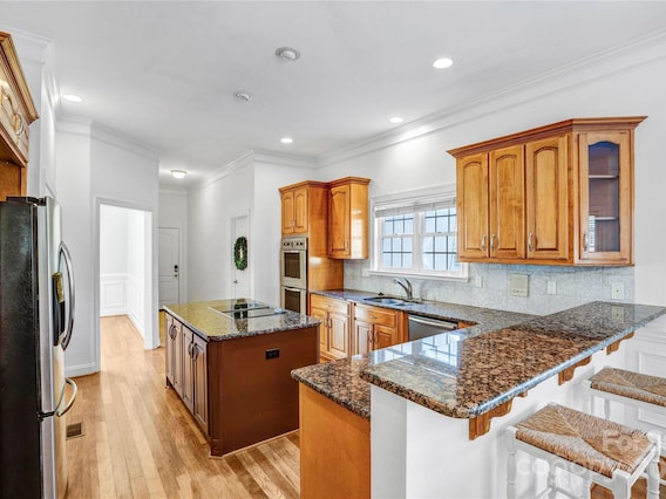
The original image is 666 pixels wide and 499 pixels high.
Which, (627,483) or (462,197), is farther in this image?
(462,197)

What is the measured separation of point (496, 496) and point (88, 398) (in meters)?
3.71

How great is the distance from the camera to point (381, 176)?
450 cm

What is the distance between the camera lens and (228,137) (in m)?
4.72

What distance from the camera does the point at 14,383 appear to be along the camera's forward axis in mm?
1616

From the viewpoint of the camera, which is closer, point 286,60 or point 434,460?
point 434,460

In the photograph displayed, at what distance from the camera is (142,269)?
593 cm

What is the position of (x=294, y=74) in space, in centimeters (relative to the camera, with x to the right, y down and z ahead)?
(-30, -142, 299)

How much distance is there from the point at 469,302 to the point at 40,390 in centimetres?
318

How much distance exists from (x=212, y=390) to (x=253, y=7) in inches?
96.8

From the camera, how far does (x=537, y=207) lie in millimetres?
2626

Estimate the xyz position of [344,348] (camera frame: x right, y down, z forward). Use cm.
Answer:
(14, 116, 426)

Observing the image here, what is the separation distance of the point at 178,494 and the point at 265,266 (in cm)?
338

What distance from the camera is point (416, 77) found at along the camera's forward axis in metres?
3.00

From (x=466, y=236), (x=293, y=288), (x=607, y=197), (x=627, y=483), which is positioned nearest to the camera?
(x=627, y=483)

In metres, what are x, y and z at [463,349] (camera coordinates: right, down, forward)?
(0.53, 0.41, 1.45)

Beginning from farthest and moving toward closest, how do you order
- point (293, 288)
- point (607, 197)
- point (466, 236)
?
point (293, 288)
point (466, 236)
point (607, 197)

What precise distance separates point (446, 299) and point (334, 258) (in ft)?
5.54

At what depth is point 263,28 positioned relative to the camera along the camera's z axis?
7.83 ft

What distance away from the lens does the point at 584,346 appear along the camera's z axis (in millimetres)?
1481

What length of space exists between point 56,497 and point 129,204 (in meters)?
3.68

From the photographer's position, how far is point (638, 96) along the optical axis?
245cm
